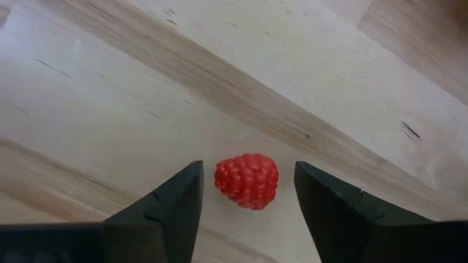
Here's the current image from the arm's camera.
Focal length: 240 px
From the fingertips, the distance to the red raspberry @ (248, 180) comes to 1 centimetre.
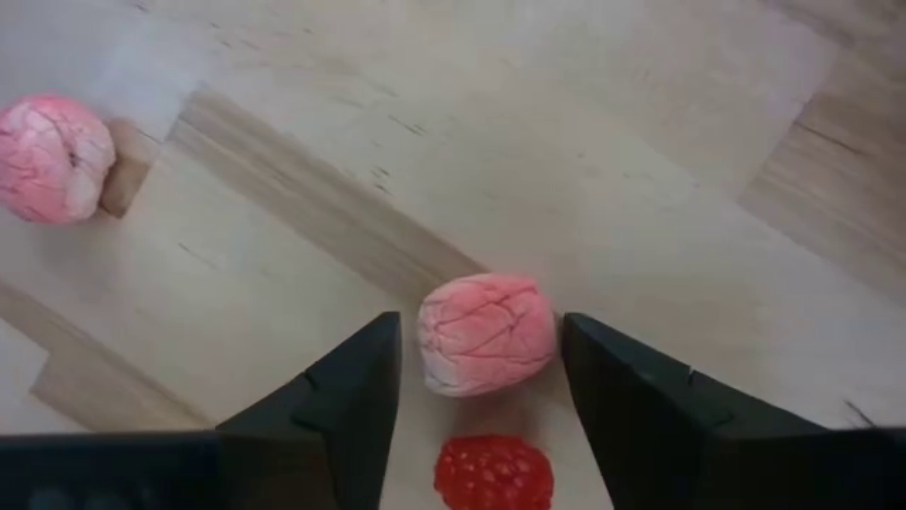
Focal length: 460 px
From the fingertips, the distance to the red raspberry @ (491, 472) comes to 3 centimetres.
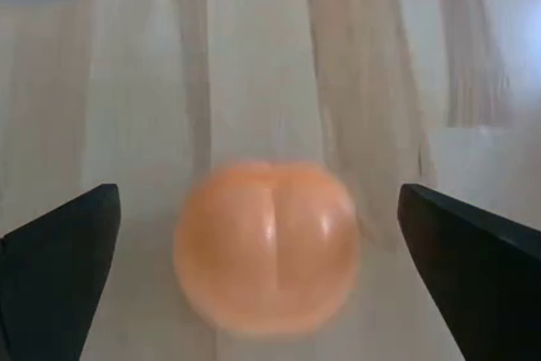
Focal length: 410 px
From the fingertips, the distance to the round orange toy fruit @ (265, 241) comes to 1 centimetre.
